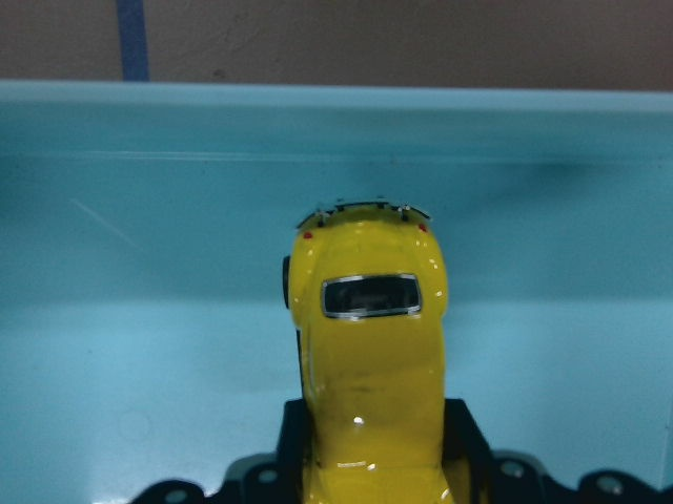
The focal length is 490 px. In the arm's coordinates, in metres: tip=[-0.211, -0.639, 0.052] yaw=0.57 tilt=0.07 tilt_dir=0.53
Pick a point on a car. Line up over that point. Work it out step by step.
Car: pixel (365, 286)
Where the gripper would land: (374, 427)
Offset right in the picture: about -0.005 m
Offset up in the picture: about 0.050 m
Picture right, in the arm's axes = (cos(yaw), sin(yaw)) = (cos(0.57), sin(0.57)) = (0.842, 0.540)
Picture up, in the arm's axes = (-sin(yaw), cos(yaw)) = (-0.540, 0.842)
Move = offset right * picture right + offset up * picture up = -0.005 * (0.842, 0.540) + 0.050 * (-0.540, 0.842) = (-0.031, 0.039) m
Goal = tip + move = (-0.211, -0.639) + (-0.031, 0.039) = (-0.242, -0.600) m
Length of the move = sqrt((-0.031)^2 + 0.039^2) = 0.050 m
Lined up before the move (within 0.02 m)? 0.050 >= 0.02, so no
